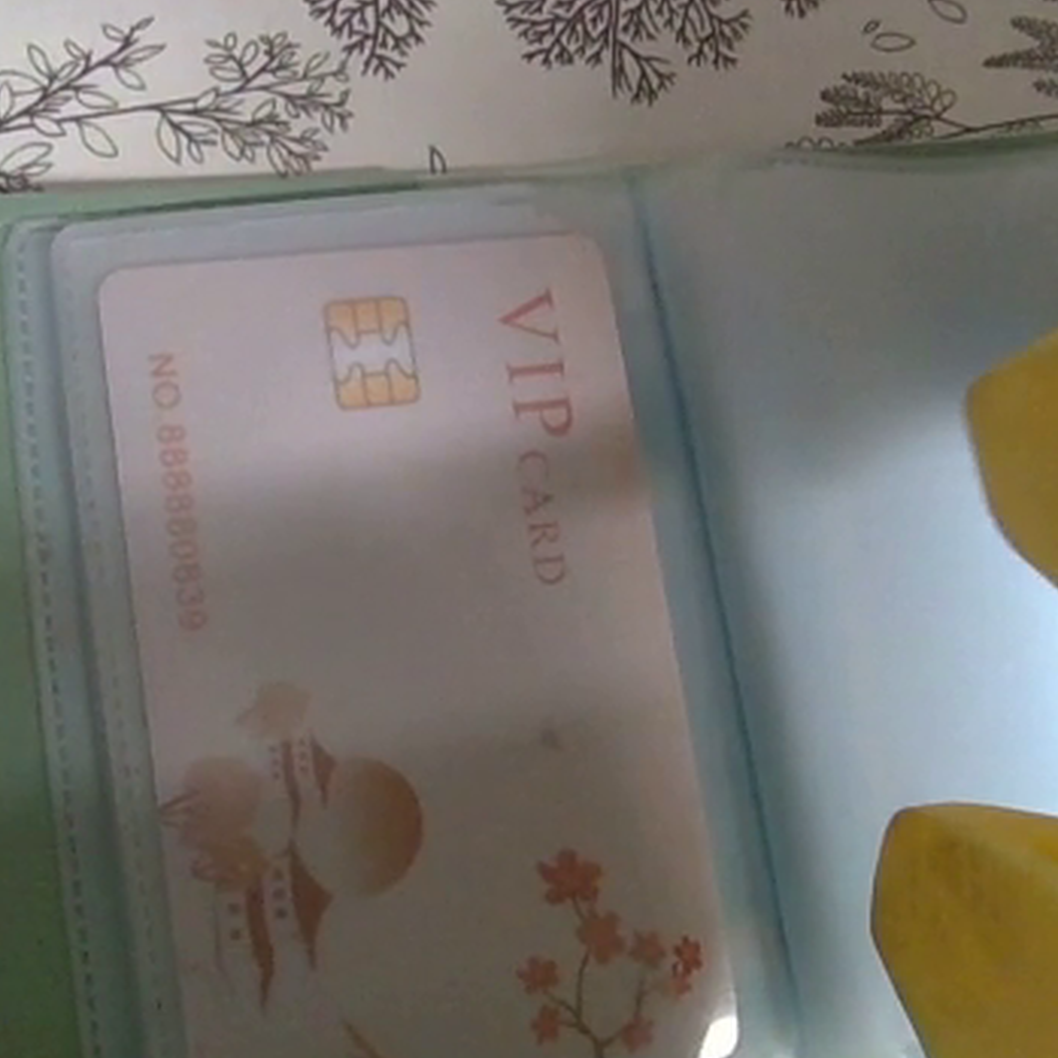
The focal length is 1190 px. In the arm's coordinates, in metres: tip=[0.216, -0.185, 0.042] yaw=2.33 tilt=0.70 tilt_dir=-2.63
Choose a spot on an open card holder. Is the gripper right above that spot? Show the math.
Open card holder: pixel (835, 541)
Going straight down, the gripper lands at: (338, 826)
Error right in the image ≈ 0.057 m
Error up in the image ≈ 0.028 m
Image right, in the arm's axes = (cos(yaw), sin(yaw)) = (cos(2.33), sin(2.33)) = (-0.688, 0.725)
Image up, in the arm's axes = (-sin(yaw), cos(yaw)) = (-0.725, -0.688)
Move = error right × image right + error up × image up = 0.057 × (-0.688, 0.725) + 0.028 × (-0.725, -0.688) = (-0.060, 0.022) m
Target = tip + move = (0.216, -0.185) + (-0.060, 0.022) = (0.156, -0.163) m
Length of the move = √((-0.060)² + 0.022²) = 0.064 m
Lined up (within 0.02 m)? 0.064 ≥ 0.02, so no
